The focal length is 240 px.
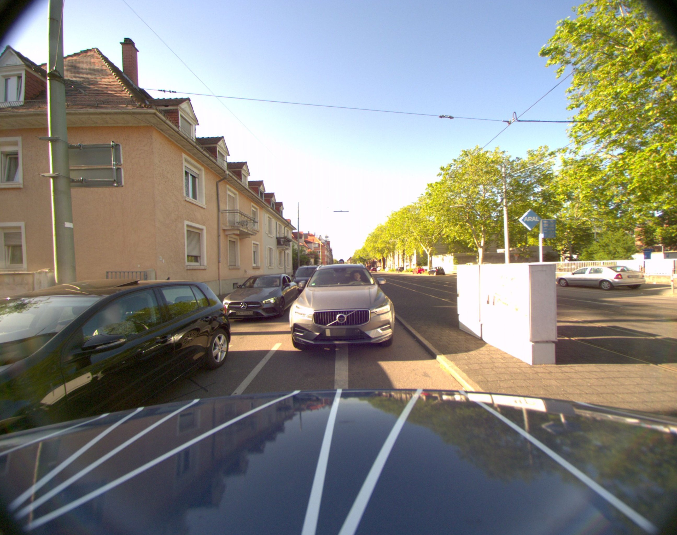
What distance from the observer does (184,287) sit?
1088cm

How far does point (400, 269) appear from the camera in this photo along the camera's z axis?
64500 millimetres

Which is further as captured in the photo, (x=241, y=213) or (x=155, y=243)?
(x=241, y=213)

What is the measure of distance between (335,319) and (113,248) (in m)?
10.4

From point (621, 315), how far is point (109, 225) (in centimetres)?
1735

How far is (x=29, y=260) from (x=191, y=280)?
18.0 ft

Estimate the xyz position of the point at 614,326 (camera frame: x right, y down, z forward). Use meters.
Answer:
(6.50, 1.32, 5.63)

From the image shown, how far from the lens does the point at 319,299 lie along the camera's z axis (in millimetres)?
4724

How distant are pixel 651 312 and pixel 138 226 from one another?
684 inches

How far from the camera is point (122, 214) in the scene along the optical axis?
9.19 m

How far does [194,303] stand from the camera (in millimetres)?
3607

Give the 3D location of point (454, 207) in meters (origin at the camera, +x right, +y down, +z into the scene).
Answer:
(12.01, -6.57, 24.89)

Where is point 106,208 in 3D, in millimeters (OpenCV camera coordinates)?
(-9022, -2363, 9187)

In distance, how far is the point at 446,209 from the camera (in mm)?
27699

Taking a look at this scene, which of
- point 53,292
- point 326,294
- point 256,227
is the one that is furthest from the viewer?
point 256,227

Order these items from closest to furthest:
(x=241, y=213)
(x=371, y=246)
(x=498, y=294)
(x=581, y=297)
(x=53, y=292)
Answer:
1. (x=498, y=294)
2. (x=53, y=292)
3. (x=581, y=297)
4. (x=241, y=213)
5. (x=371, y=246)

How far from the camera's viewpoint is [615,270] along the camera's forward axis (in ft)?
45.0

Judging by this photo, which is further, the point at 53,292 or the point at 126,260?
the point at 126,260

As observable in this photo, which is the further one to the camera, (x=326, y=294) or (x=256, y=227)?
(x=256, y=227)

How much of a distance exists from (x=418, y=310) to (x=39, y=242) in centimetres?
1466

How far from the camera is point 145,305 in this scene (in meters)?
2.83

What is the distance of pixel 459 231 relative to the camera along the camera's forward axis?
30020 mm

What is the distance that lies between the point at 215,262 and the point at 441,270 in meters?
35.2
